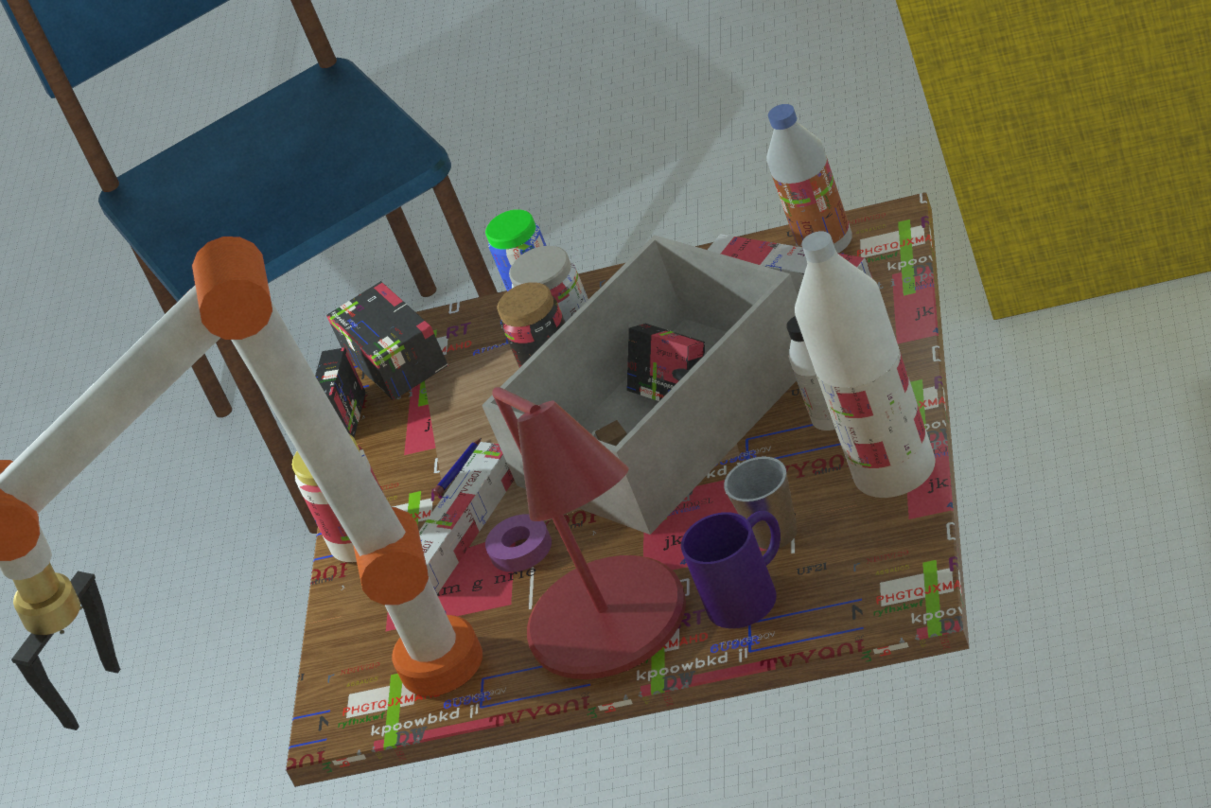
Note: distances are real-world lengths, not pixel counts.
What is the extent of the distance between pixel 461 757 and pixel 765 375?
111.0 cm

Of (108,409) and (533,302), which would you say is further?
(533,302)

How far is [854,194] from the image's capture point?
523.4cm

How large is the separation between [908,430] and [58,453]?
0.865 meters

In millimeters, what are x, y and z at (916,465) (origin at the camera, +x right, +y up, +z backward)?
(321, -63, -3472)

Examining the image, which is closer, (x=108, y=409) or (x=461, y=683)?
(x=108, y=409)

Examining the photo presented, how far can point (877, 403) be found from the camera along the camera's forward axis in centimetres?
340.8

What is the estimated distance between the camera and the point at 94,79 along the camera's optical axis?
20.414ft

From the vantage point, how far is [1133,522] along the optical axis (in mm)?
4493

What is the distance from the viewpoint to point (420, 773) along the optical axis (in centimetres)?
455.2

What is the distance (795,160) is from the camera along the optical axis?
12.287ft

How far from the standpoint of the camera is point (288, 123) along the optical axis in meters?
5.013

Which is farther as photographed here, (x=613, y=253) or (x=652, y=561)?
(x=613, y=253)

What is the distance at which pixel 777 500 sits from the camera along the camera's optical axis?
11.275 feet

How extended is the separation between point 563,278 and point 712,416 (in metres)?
0.278

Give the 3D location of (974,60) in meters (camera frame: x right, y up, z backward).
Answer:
(0.504, 0.470, -4.604)

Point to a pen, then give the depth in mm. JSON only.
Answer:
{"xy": [455, 468], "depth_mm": 3729}

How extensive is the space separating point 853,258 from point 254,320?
83.9 centimetres
